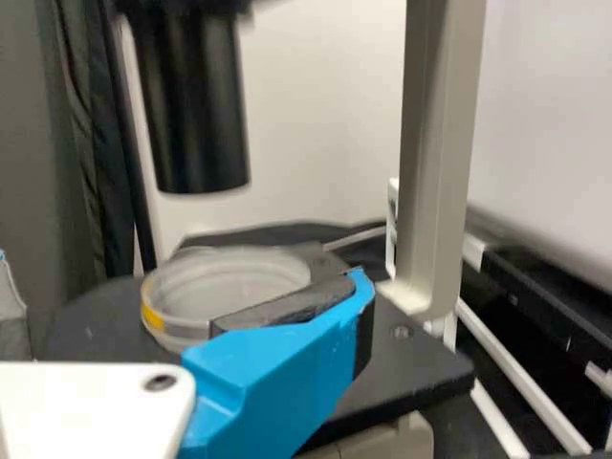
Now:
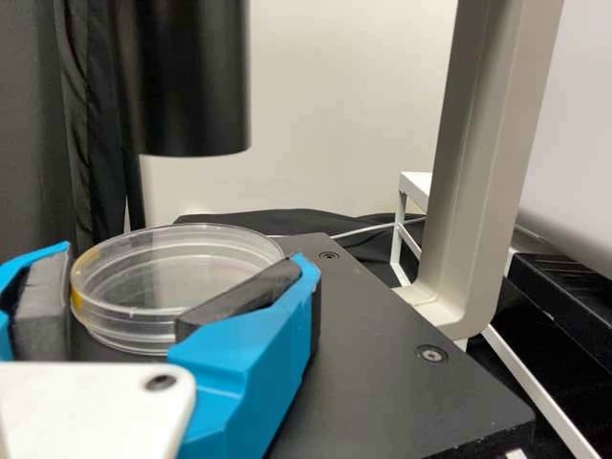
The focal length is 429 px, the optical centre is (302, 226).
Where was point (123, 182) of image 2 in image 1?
[131, 208]
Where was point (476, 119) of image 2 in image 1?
[425, 143]
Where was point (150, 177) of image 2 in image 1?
[156, 202]
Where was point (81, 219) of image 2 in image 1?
[94, 246]
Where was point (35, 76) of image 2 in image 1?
[45, 117]
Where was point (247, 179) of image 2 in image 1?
[247, 198]
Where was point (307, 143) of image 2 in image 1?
[301, 161]
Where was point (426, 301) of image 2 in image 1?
[403, 291]
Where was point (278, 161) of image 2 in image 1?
[275, 179]
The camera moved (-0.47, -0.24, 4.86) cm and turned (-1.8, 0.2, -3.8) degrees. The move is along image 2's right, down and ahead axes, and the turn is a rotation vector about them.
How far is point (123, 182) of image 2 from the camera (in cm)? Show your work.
Match in image 1: (131, 208)
Lens distortion: small
With the camera's turn undone = (131, 208) rotated by (1.8, -0.2, 3.8) degrees = (131, 183)
Disparity in x = 131 - 123 = 8 px, too small to triangulate
Depth by eye ≈ 88.5 cm
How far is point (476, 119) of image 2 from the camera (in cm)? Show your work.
Match in image 1: (425, 143)
Lens distortion: small
With the camera's turn undone = (425, 143) rotated by (1.8, -0.2, 3.8) degrees = (430, 137)
Disparity in x = 430 - 476 = -46 px
Pixels from centre = 430 - 302 = 128 px
Depth = (focal length · move right - pixels from centre · move ahead) / disparity = (429 · (-0.47) - 128 · 4.86) / (-46) = (-201.63 - 622.08) / (-46) = -823.71 / (-46) = 17.9 cm
